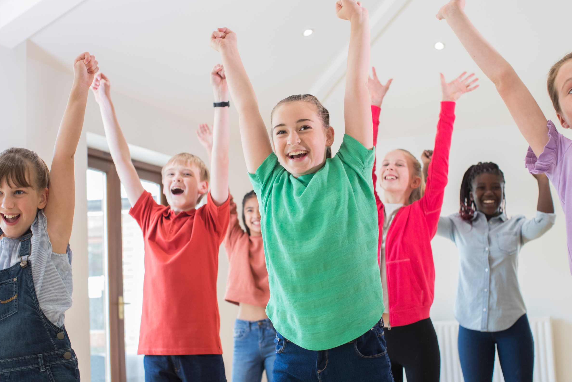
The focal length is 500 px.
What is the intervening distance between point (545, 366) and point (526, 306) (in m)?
0.50

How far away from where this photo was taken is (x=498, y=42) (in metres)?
3.66

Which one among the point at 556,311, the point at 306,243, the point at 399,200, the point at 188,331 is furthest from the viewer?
the point at 556,311

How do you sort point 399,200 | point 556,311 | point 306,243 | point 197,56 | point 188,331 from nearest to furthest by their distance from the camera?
point 306,243
point 188,331
point 399,200
point 197,56
point 556,311

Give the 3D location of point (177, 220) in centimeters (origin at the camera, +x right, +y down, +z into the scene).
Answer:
(-45, 12, 209)

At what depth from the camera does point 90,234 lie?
11.4 feet

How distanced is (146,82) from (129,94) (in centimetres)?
17

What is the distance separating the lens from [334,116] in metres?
4.55

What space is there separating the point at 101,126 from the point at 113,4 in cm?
85

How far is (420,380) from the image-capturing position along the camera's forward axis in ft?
6.28

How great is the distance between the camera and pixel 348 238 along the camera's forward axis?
1.15 m

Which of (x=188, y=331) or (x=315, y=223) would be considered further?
(x=188, y=331)

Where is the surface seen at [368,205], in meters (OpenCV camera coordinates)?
(0.20, 0.04, 1.23)

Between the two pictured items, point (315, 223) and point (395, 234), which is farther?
point (395, 234)

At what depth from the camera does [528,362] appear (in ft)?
7.36

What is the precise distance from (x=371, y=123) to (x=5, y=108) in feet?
6.71

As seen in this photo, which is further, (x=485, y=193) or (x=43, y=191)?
(x=485, y=193)

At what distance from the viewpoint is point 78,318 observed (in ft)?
9.23

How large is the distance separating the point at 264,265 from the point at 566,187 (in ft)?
5.76

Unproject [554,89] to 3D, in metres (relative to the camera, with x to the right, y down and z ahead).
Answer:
(0.71, -0.27, 1.30)

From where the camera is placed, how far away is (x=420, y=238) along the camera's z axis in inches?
83.6

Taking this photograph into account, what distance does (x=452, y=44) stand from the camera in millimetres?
3779

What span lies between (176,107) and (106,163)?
682 millimetres
